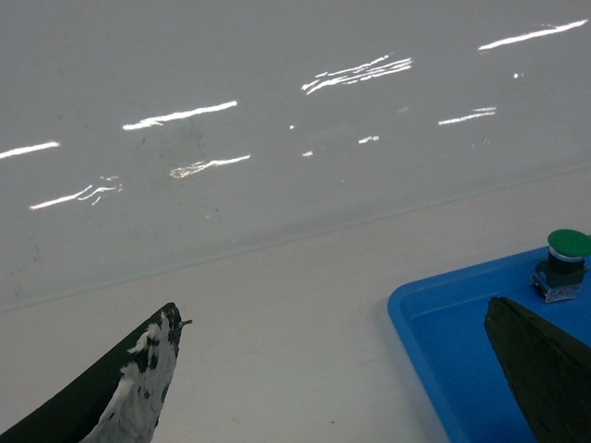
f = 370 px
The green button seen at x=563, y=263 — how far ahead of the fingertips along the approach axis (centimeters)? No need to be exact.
22

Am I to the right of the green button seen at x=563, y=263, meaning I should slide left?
no

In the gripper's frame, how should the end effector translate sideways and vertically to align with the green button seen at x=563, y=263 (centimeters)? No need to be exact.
24 right, 14 down

